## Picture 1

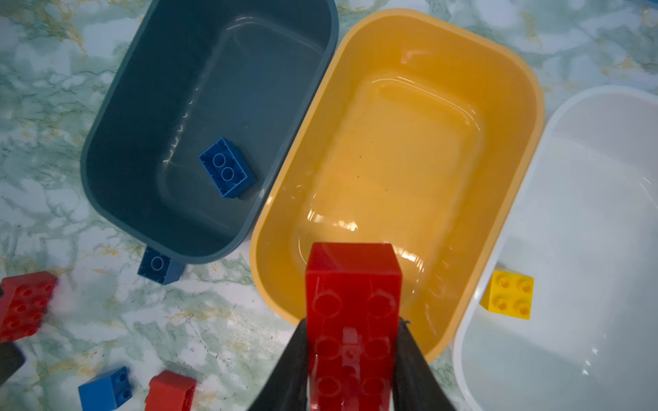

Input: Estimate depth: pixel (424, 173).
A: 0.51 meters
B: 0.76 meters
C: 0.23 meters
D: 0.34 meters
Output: C
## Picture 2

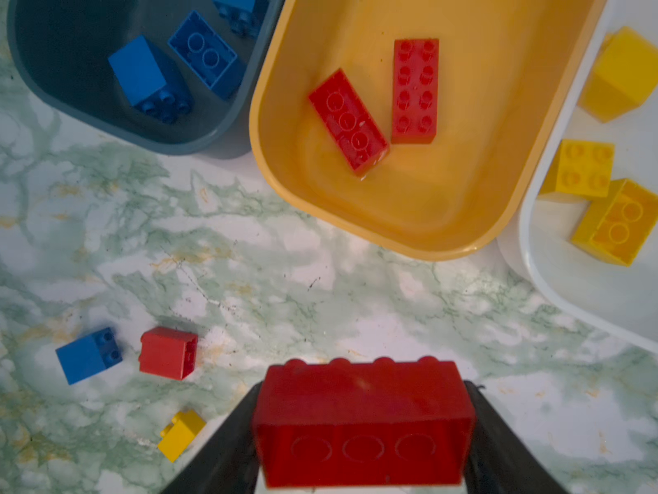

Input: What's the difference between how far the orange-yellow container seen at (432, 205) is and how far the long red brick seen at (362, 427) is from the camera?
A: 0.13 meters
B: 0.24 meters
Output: A
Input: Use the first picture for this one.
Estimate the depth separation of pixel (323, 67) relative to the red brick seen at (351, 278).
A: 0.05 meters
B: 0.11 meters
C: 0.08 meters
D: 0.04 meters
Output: B
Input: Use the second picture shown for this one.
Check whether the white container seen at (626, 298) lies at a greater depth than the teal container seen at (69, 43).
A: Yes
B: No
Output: B
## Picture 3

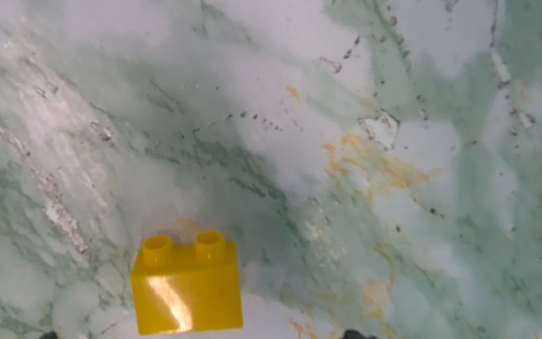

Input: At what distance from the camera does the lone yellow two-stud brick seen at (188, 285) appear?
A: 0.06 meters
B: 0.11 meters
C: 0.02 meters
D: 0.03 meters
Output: B
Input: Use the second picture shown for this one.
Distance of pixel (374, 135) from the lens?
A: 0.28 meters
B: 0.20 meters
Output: B
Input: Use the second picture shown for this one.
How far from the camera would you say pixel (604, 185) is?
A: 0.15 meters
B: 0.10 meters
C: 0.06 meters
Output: A
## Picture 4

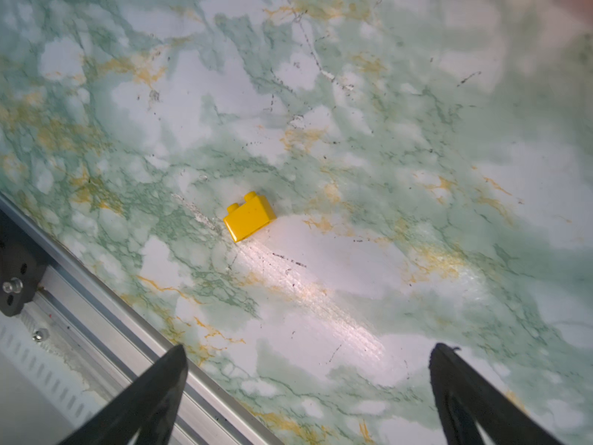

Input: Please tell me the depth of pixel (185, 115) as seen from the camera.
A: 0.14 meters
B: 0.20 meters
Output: B
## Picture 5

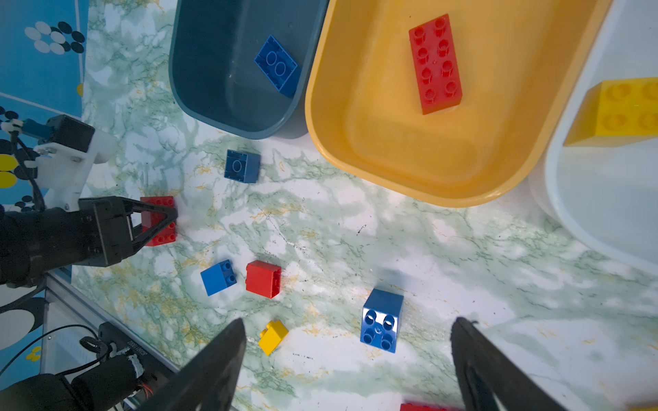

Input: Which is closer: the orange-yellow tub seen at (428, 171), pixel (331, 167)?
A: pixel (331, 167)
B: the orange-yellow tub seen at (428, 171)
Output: B
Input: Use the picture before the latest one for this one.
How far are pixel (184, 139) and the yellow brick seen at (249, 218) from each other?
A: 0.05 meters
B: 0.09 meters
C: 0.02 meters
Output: B
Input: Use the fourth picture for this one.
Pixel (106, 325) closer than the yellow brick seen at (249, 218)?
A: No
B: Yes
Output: A
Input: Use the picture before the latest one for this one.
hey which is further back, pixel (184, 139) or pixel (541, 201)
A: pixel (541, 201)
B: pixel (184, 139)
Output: B
